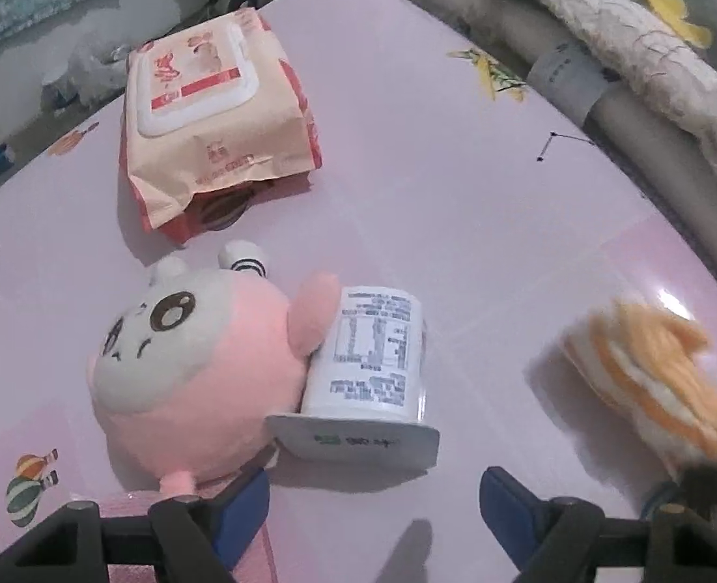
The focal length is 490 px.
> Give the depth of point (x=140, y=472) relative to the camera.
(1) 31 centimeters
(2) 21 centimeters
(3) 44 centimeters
2
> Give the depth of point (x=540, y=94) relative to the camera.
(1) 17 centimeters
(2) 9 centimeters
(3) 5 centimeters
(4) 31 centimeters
4
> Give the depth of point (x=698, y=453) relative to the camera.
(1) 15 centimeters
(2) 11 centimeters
1
